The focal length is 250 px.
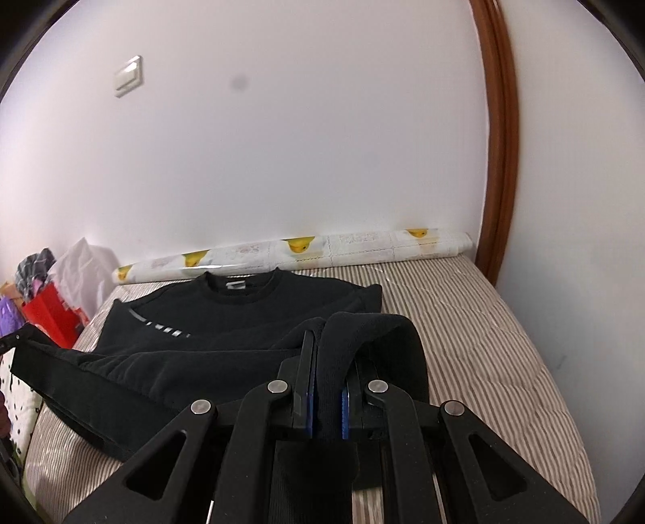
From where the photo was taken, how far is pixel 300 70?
32.7 centimetres

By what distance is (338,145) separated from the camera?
0.410 meters

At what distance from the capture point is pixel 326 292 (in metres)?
0.399

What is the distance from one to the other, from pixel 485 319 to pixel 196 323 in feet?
1.521

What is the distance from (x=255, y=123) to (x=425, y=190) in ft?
1.151

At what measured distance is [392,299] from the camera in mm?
393

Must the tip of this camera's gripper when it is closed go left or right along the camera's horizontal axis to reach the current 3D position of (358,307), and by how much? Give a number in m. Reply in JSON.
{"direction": "right", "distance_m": 0.041}

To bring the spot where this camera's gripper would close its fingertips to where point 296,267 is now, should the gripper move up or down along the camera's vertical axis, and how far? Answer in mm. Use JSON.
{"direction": "up", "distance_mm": 53}

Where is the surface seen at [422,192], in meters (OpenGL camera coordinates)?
(0.186, 0.168, -0.455)

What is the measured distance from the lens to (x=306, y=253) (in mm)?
476

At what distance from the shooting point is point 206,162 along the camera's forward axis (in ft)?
1.359

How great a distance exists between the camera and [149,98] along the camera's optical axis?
315mm

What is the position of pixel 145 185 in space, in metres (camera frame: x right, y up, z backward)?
(-0.414, 0.206, -0.424)

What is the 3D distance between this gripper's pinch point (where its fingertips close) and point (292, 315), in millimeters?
245

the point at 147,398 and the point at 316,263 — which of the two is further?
the point at 316,263

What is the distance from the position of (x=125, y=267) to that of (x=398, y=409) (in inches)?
28.11

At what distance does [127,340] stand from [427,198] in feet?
2.080

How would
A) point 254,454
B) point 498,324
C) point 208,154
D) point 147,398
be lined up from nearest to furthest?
point 254,454 < point 147,398 < point 498,324 < point 208,154

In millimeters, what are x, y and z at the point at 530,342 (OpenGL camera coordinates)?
(306, -101, -279)

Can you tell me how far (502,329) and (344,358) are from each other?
34.2cm

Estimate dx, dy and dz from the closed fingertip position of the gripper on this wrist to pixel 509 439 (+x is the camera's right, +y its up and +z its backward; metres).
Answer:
(0.198, -0.144, -0.048)

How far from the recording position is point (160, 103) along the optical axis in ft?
1.076

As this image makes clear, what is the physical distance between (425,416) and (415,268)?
0.420 metres

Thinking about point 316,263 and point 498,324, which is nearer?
point 498,324

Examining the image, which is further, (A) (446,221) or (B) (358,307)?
(A) (446,221)

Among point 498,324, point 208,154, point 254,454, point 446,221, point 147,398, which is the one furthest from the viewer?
point 446,221

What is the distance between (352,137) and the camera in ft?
1.315
